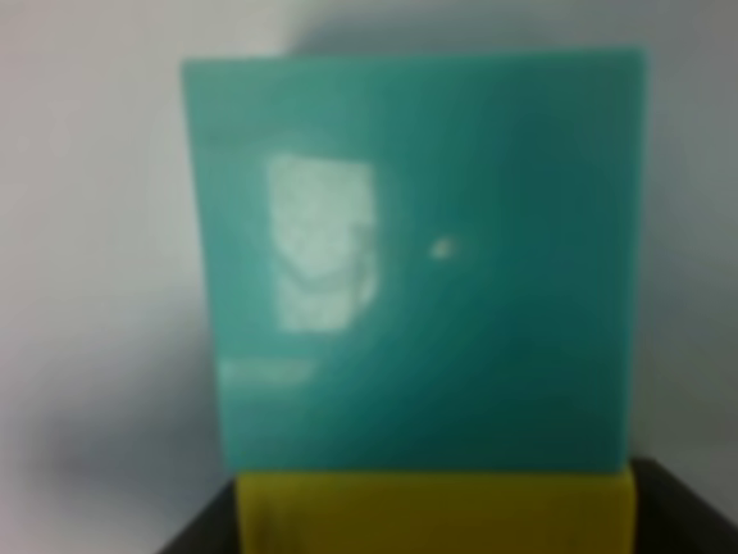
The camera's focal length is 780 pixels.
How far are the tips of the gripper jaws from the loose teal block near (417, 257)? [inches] 2.1 inches
